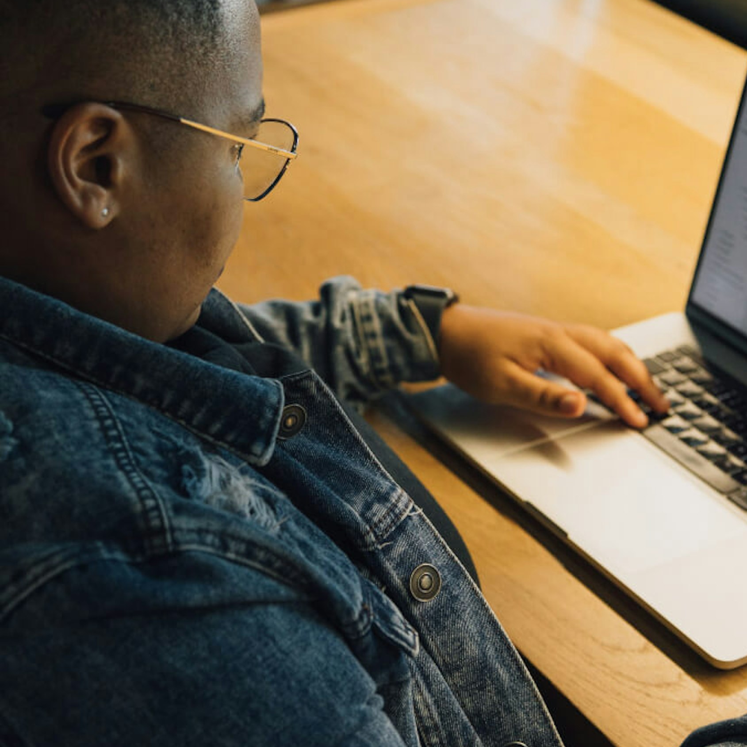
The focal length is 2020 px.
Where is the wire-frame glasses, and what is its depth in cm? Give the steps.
Position in the image: (252, 151)
Endpoints: (47, 106), (290, 162)
Apparent size = sqrt((290 - 47)^2 + (162 - 106)^2) = 249 px
Real size: about 12.7 cm
Distance from the camera = focal length * real size / apparent size = 2020 * 12.7 / 249 = 103.0 cm
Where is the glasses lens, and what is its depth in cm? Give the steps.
Position in the image: (264, 159)
Endpoints: (247, 198), (282, 122)
Apparent size = sqrt((282 - 247)^2 + (198 - 122)^2) = 84 px
Real size: about 4.3 cm
Distance from the camera = focal length * real size / apparent size = 2020 * 4.3 / 84 = 103.4 cm
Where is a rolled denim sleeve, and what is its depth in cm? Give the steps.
Position in the image: (352, 337)
Endpoints: (241, 306), (438, 364)
Apparent size = sqrt((438 - 241)^2 + (364 - 306)^2) = 205 px
Real size: about 12.5 cm
Distance from the camera = focal length * real size / apparent size = 2020 * 12.5 / 205 = 123.2 cm
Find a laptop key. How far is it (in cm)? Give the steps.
Position in the image: (691, 459)
Endpoints: (648, 428), (734, 490)
Apparent size = sqrt((734 - 648)^2 + (490 - 428)^2) = 106 px
Real size: about 6.1 cm
Distance from the camera = focal length * real size / apparent size = 2020 * 6.1 / 106 = 116.2 cm
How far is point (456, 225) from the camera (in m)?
1.418
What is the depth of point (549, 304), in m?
1.319
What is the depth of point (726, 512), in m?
1.120
